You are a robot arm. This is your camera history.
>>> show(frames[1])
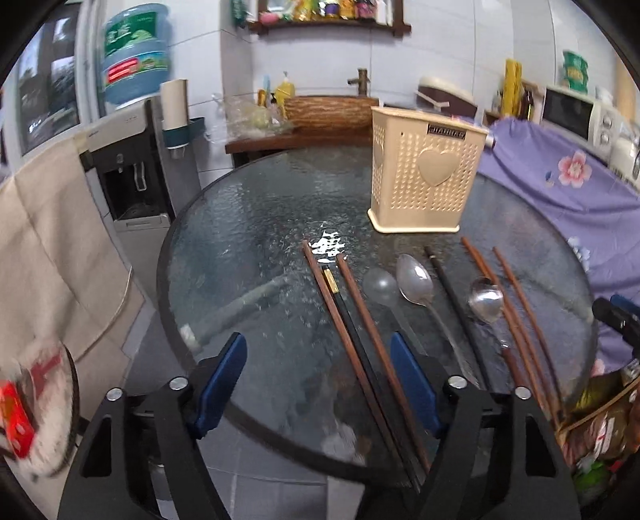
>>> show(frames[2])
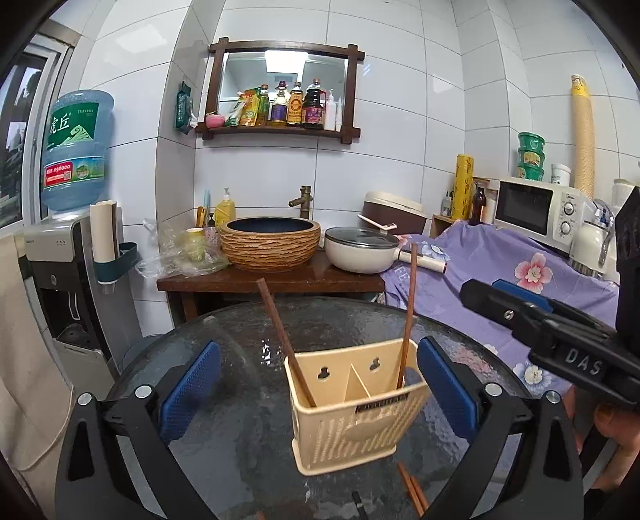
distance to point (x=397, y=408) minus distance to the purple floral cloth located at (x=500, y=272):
-22.8 inches.
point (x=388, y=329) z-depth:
22.2 inches.
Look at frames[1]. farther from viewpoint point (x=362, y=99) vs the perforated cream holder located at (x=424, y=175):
Point (x=362, y=99).
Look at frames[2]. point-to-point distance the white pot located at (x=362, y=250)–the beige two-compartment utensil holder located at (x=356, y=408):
26.1 inches.
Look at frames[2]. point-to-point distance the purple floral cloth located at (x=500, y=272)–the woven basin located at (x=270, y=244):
34.3 inches.
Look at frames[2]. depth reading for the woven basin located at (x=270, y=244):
30.2 inches.
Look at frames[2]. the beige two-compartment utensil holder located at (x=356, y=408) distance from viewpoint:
7.0 inches.
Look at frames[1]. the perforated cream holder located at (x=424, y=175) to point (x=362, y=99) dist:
26.6 inches.
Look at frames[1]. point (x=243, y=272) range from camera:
10.5 inches.
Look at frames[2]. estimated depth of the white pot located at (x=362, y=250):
31.8 inches.
